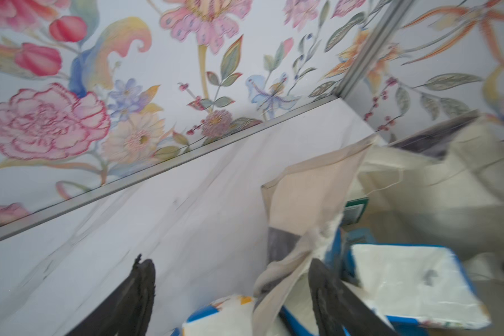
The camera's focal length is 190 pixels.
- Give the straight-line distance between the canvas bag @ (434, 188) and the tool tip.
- Close to 0.282 metres.
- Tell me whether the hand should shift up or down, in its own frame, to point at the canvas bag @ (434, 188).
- Shift down.
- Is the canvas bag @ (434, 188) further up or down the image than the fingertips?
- In the image, the canvas bag @ (434, 188) appears further up.
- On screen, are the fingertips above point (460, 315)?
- Yes.
